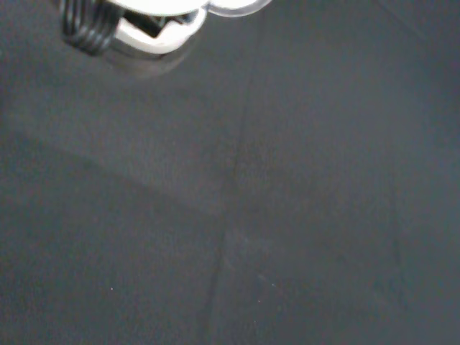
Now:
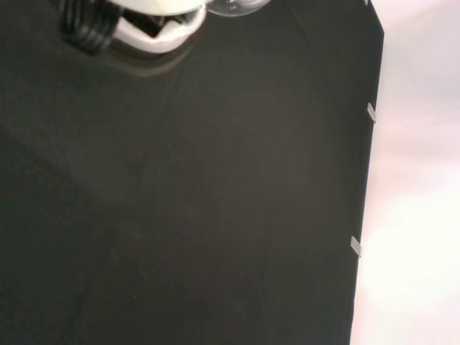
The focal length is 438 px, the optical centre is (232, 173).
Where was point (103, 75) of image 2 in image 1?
[176, 93]
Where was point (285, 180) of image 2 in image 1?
[398, 155]
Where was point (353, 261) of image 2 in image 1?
out of view
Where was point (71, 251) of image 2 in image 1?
[184, 266]
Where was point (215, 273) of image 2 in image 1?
[342, 267]
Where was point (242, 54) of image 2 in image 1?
[313, 37]
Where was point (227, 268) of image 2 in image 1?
[354, 260]
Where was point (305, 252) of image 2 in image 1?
[444, 229]
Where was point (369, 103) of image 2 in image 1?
out of view
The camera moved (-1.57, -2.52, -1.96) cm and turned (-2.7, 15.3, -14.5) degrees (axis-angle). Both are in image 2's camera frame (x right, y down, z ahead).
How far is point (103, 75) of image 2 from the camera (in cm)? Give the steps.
Same point in image 1: (176, 93)
Lens distortion: small
Corrected for the turn = (176, 93) rotated by (2.7, -15.3, 14.5) degrees = (77, 37)
Parallax in y = 37 - 75 = -38 px
Pixels from centre = 37 - 173 = -136 px
Depth = (focal length × move down - pixels from centre × move ahead) / parallax = (438 × (-2.52) - (-136) × (-1.96)) / (-38) = (-1103.76 - 266.56) / (-38) = -1370.32 / (-38) = 36.1 cm
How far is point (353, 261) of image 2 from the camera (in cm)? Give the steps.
Same point in image 1: out of view, so can't triangulate
Depth by eye ≈ 74.9 cm
